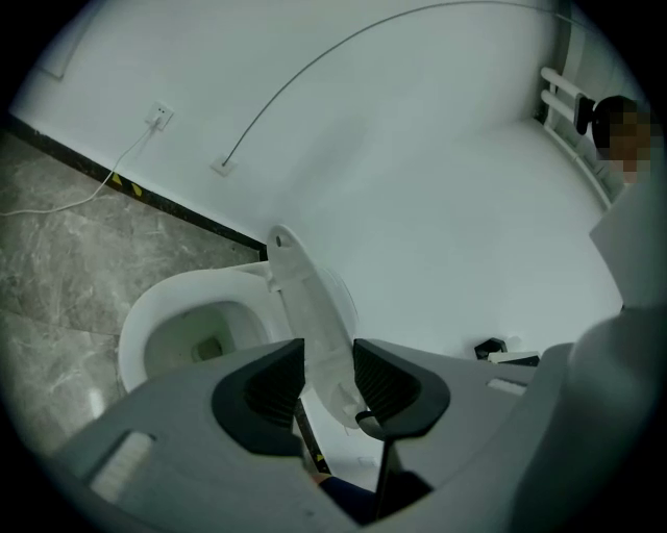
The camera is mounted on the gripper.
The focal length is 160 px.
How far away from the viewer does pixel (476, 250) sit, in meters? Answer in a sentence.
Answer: In camera coordinates, pixel (476, 250) has a depth of 0.576m.
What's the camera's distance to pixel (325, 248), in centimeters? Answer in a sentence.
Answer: The camera is separated from pixel (325, 248) by 91.1cm.
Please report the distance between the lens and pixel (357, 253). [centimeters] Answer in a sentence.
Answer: Measured from the camera, pixel (357, 253) is 82.2cm away.
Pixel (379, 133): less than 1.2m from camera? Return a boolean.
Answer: true
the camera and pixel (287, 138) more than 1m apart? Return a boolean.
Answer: false
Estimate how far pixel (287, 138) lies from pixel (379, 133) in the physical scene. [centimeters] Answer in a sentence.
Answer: The Euclidean distance from pixel (379, 133) to pixel (287, 138) measures 46.0cm.
